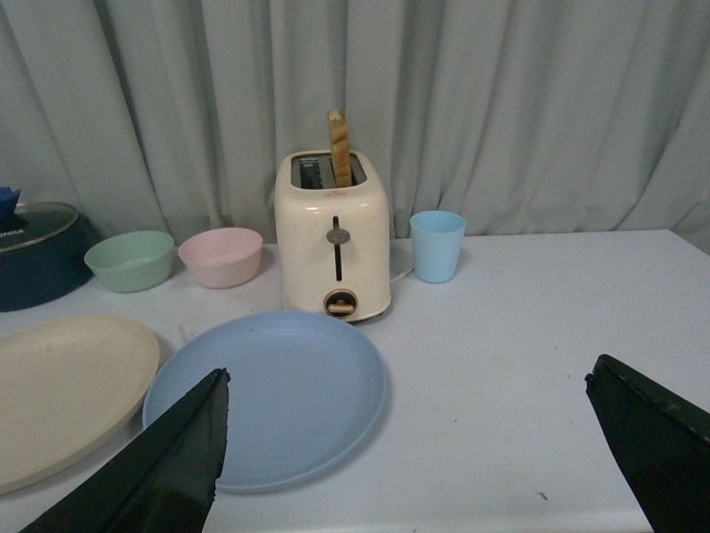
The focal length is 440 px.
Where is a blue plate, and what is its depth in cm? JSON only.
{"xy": [308, 380], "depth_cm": 46.5}
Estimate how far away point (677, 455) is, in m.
0.076
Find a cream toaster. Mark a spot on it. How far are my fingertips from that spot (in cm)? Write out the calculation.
Where the fingertips would meet: pixel (390, 371), depth ≈ 10.0 cm
Cream toaster: pixel (331, 227), depth ≈ 47.1 cm
Ahead = object depth - fingertip depth = 47.1 - 10.0 = 37.1 cm
Right of the fingertips ≈ -3.4 cm
Down from the fingertips ≈ -7.0 cm
Distance = sqrt(ahead^2 + right^2 + down^2) = sqrt(37.1^2 + (-3.4)^2 + (-7.0)^2) = 37.9 cm
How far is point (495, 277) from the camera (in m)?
0.649
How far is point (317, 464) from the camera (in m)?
0.367
